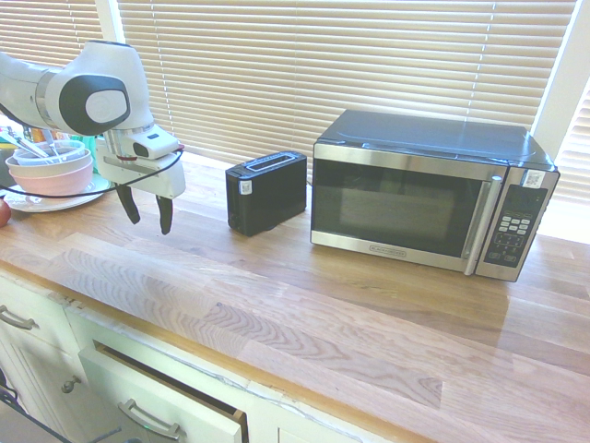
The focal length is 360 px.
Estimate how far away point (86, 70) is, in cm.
51.7
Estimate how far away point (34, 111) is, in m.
0.523
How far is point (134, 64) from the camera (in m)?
0.578
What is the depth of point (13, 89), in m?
0.523
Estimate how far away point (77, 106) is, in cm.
50.2
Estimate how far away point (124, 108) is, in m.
0.561
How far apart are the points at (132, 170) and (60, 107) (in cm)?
18.5
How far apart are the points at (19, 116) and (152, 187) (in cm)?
21.6
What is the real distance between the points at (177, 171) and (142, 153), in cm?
6.3
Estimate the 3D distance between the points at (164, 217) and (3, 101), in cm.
29.7
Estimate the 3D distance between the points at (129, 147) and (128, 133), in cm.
2.3
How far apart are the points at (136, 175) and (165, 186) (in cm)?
7.0
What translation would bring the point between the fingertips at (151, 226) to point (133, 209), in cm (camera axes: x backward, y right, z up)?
0.3, -3.7, 3.4
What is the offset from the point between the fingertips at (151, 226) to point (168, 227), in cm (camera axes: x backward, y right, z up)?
2.6, 4.3, -0.1
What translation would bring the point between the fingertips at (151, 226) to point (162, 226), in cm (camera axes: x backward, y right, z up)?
3.7, 3.6, 0.1
